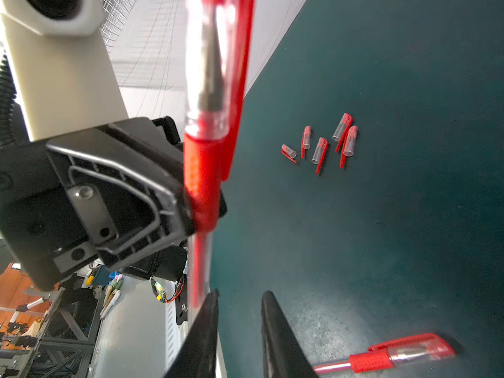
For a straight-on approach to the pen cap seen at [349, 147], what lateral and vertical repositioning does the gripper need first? 13.3 centimeters right, 1.1 centimeters up.
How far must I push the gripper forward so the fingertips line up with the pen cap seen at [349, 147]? 18.3 centimeters.
